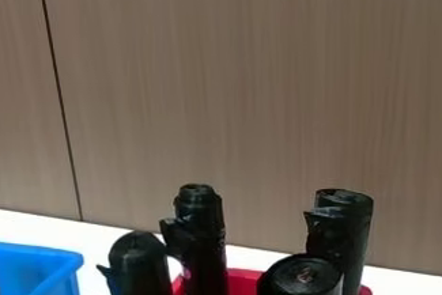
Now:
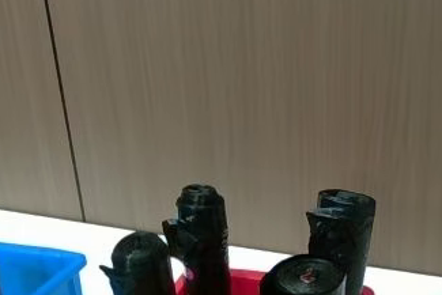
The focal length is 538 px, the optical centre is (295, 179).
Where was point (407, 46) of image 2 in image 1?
[405, 45]
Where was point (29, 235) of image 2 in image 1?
[26, 235]
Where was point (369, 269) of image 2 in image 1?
[366, 269]
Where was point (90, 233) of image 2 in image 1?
[87, 232]
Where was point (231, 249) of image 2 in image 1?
[229, 248]
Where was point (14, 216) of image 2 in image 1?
[11, 216]
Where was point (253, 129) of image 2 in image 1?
[251, 128]
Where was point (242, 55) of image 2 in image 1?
[240, 54]
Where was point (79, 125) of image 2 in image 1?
[76, 124]
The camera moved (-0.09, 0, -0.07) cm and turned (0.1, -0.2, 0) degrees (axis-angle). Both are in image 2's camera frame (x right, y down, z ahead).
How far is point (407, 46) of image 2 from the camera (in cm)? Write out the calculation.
Same point in image 1: (405, 45)
Lens distortion: small
Corrected for the turn = (405, 45) rotated by (-0.1, 0.2, 0) degrees = (407, 46)
Shift in x = 407 - 407 = 0 px, too small to triangulate
Estimated depth: about 53.2 cm
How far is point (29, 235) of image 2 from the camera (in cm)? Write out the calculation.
Same point in image 1: (26, 235)
Lens distortion: small
Corrected for the turn = (26, 235) rotated by (-0.1, 0.2, 0) degrees = (28, 236)
Shift in x = 28 - 29 = -1 px, too small to triangulate
Estimated depth: about 71.8 cm
